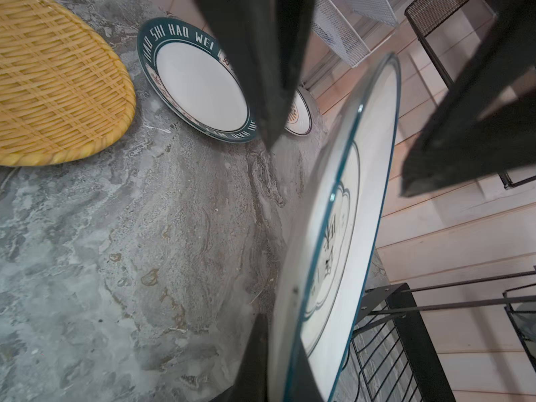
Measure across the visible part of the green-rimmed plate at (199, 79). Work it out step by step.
Real span ≈ 18.8 cm
Opposite edges: (161, 17), (223, 141)
Span in pixels = √((223 − 161)² + (141 − 17)²) = 139 px
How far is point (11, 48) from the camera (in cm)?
19.4
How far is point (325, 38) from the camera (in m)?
0.449
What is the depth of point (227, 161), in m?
0.325
